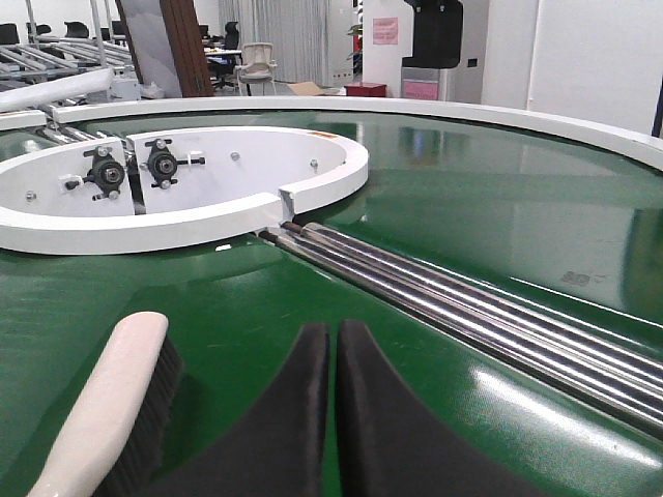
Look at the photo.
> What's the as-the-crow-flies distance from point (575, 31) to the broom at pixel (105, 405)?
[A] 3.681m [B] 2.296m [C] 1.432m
A
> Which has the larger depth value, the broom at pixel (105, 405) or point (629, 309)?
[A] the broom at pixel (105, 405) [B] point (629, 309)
B
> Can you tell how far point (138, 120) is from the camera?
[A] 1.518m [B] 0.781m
A
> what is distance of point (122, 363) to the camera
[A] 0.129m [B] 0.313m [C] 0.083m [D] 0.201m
B
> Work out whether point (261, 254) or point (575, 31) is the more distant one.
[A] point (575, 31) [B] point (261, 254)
A
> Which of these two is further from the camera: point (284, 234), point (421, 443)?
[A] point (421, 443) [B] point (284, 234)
B
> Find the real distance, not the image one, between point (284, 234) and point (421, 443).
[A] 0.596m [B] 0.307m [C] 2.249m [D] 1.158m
A
